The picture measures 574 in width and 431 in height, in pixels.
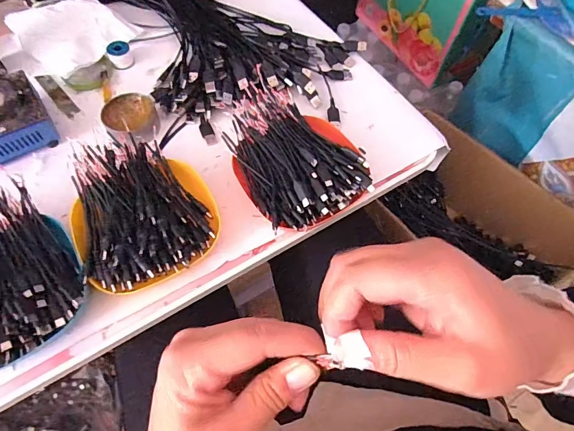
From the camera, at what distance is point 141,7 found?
1.897ft

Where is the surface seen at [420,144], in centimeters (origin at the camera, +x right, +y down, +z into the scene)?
(16.7, -8.9, 48.3)

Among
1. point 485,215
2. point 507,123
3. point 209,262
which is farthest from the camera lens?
point 485,215

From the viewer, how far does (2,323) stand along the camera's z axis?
1.043 feet

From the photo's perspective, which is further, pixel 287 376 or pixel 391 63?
pixel 391 63

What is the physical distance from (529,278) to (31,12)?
0.68 metres

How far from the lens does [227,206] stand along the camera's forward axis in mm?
441

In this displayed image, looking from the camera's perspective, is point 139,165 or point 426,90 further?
point 426,90

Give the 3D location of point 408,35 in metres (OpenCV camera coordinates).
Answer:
(0.287, -0.427, 0.913)

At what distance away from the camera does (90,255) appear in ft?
1.22

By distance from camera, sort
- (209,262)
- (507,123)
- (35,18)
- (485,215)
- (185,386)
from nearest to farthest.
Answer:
1. (185,386)
2. (209,262)
3. (35,18)
4. (507,123)
5. (485,215)

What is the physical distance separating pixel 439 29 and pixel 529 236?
47.1 cm

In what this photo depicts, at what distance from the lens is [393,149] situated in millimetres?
479

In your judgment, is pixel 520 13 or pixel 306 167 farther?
pixel 520 13

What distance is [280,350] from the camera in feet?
0.63

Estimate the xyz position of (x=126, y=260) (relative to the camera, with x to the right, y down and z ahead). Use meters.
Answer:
(-0.147, 0.041, 0.355)

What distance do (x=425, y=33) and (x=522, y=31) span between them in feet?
0.98

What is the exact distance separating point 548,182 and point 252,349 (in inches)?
26.88

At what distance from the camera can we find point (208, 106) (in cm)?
48.5

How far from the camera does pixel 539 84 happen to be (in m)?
0.61

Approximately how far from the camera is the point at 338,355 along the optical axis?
19.3cm

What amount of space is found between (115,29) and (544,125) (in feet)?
2.26

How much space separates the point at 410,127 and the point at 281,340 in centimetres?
38.6
